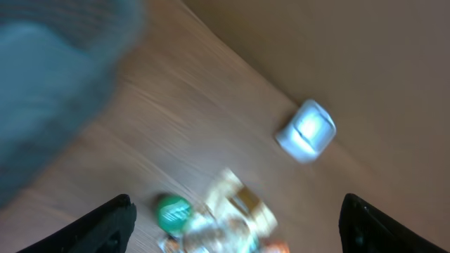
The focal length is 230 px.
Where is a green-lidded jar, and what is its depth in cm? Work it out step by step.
Position in the image: (174, 207)
Endpoints: (157, 204), (186, 222)
Apparent span = sqrt((186 - 157)**2 + (222 - 204)**2) = 34 px
True span ~ 6.2 cm
Depth = focal length * true span / apparent span = 230 * 6.2 / 34 = 41.9 cm
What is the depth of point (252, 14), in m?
0.541
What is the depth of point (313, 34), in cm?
49.0
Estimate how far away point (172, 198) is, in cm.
42.7
